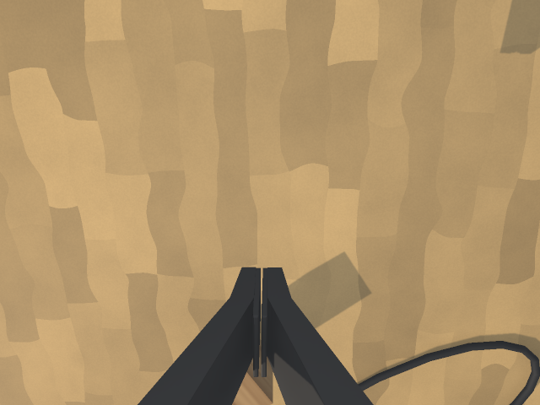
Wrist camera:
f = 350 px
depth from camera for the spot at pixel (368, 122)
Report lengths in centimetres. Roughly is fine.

About 16 centimetres.

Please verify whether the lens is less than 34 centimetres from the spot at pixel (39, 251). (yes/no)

Yes.

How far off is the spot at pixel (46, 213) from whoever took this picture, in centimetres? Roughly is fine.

About 17 centimetres.

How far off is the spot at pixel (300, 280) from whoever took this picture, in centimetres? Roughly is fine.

About 18 centimetres.

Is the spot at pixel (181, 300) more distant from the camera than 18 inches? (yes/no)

No.

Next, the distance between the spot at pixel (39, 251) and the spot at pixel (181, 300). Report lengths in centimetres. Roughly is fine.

About 8 centimetres.

